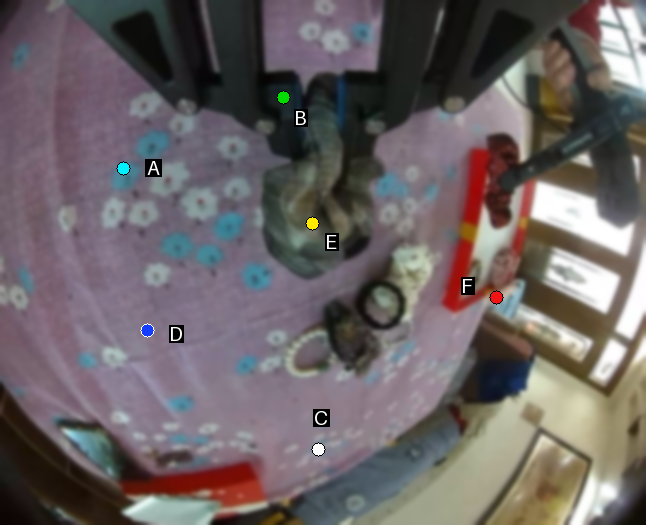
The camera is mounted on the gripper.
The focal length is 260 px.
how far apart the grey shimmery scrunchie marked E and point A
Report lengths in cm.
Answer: They're about 13.7 cm apart.
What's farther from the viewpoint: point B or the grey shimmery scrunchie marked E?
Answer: My answer is the grey shimmery scrunchie marked E.
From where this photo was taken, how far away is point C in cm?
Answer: Close to 39.3 cm.
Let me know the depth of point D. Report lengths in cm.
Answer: 16.7 cm.
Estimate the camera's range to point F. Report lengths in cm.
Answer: 209.3 cm.
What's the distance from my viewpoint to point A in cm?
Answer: It's about 12.1 cm away.
